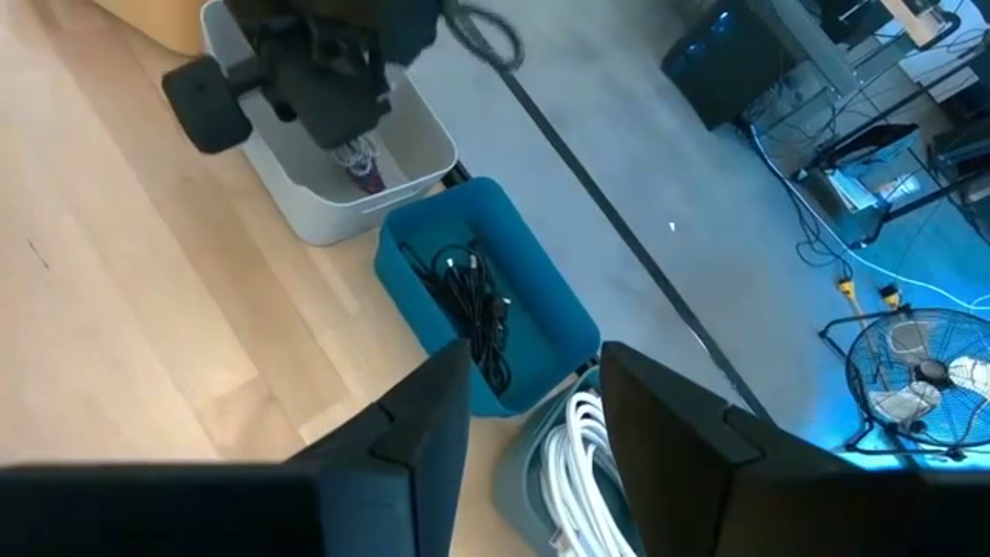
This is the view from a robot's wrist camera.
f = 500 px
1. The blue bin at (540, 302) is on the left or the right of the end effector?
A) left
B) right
B)
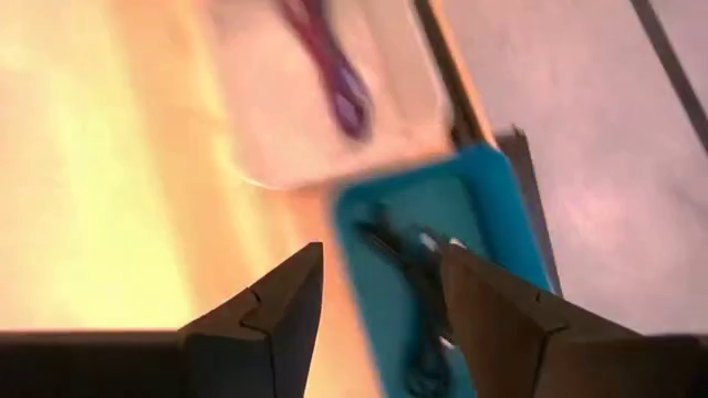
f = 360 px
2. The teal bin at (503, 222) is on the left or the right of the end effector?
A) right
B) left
A)
